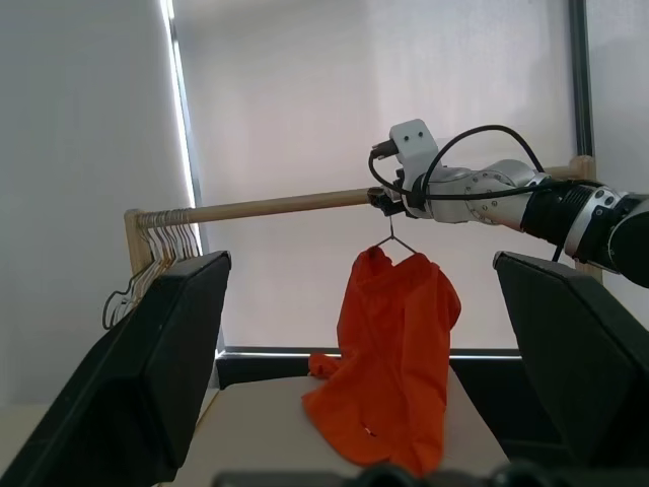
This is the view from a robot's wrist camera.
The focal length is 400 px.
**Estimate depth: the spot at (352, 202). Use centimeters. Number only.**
74.1

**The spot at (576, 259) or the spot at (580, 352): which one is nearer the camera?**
spot at (580, 352)

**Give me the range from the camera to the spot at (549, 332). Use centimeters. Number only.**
8.3

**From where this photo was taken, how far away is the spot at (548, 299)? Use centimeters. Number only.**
8.3

